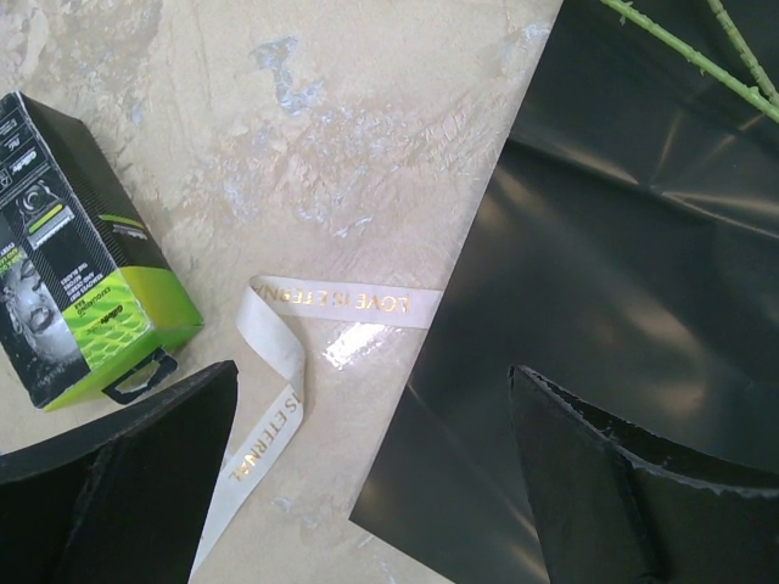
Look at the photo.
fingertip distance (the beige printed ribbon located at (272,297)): 18.8 centimeters.
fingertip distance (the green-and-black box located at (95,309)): 22.1 centimeters.
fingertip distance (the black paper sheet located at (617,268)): 19.2 centimeters.
